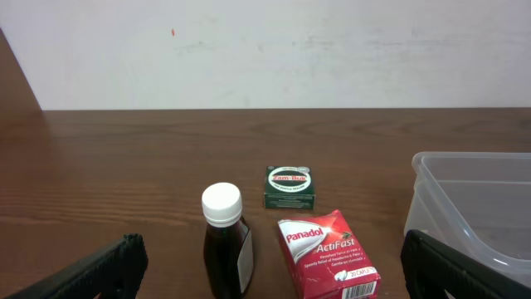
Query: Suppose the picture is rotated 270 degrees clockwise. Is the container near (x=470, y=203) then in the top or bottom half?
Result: Top
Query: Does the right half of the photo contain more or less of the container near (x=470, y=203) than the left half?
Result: More
